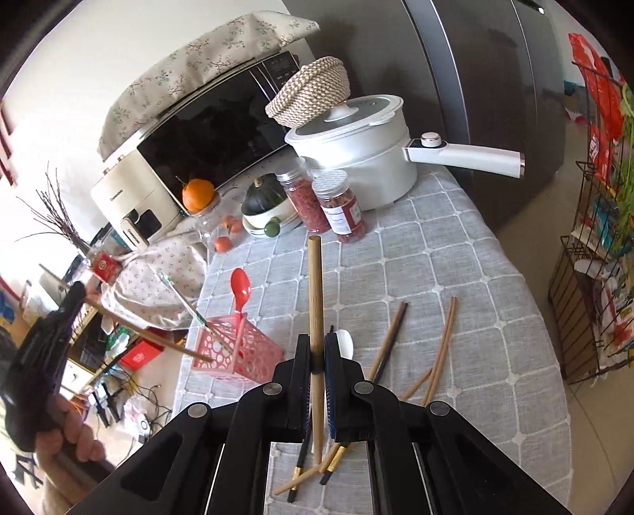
distance from camera to the white spoon located at (346,343) (cm)? about 30.0 centimeters
Which is closer: the point at (426,445), the grey checked tabletop located at (456,277)? the point at (426,445)
As seen in the photo, which lies farther from the camera: the long handle located at (472,158) or the microwave located at (214,135)? the microwave
Please report the distance between the lens and the woven basket located at (313,95). Report lengths in cm. about 31.6 centimeters
Between the bowl located at (258,220) and the red spoon located at (241,291), which is nearer the lens? the red spoon
